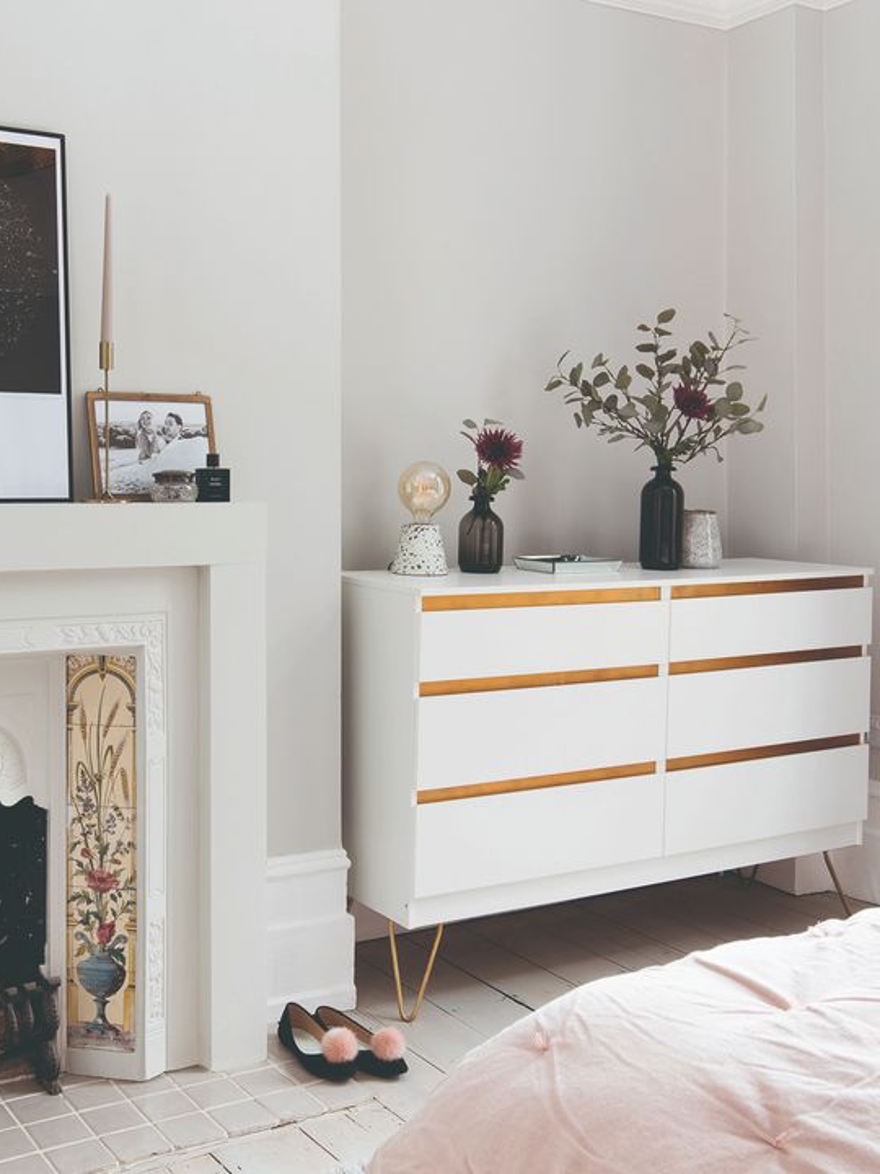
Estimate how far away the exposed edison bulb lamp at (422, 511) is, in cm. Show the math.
Edges: (423, 461), (420, 576)
Actual size ≈ 26.5 cm
Apparent size = √((423 − 420)² + (576 − 461)²) = 115 px
Focal length ≈ 1320 px
Depth = focal length × actual size / apparent size = 1320 × 26.5 / 115 = 304.2 cm
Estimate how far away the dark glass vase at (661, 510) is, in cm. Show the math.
Edges: (663, 464), (659, 570)
Actual size ≈ 26.3 cm
Apparent size = √((663 − 659)² + (570 − 464)²) = 106 px
Depth = focal length × actual size / apparent size = 1320 × 26.3 / 106 = 327.5 cm
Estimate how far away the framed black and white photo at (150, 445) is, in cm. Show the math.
Edges: (88, 445), (216, 445)
Actual size ≈ 25.7 cm
Apparent size = 216 − 88 = 128 px
Depth = focal length × actual size / apparent size = 1320 × 25.7 / 128 = 265.0 cm
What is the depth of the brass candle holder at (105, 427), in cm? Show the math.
Edges: (104, 337), (106, 500)
Actual size ≈ 31.5 cm
Apparent size = √((106 − 104)² + (500 − 337)²) = 163 px
Depth = focal length × actual size / apparent size = 1320 × 31.5 / 163 = 255.1 cm
